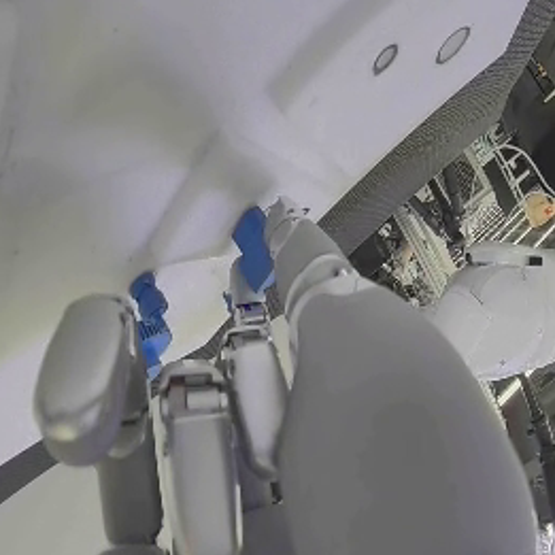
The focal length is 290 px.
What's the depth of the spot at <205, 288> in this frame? 19.6 cm
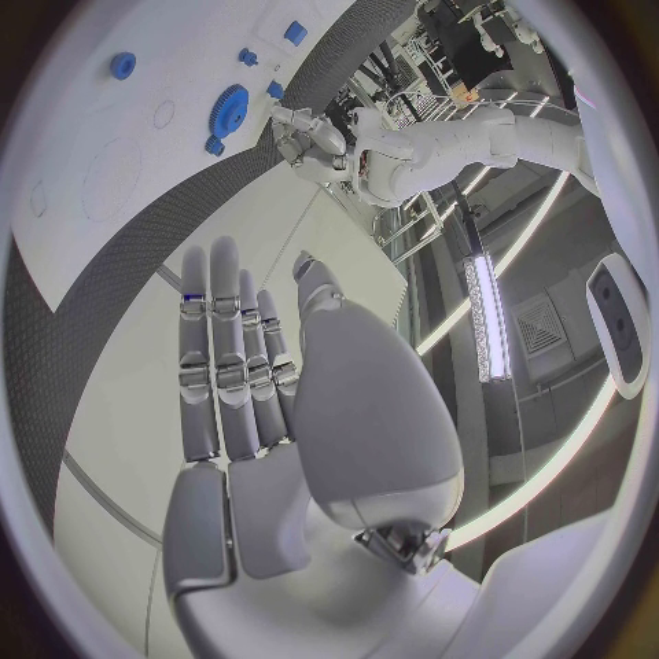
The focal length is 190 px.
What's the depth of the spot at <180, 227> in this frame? 24.6 cm
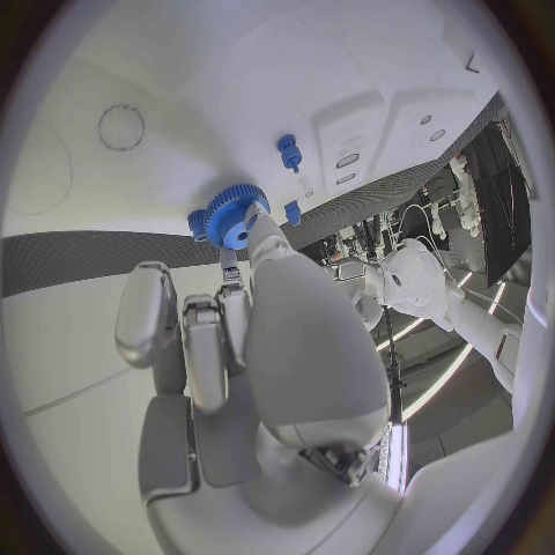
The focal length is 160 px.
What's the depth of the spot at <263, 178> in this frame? 13.0 cm
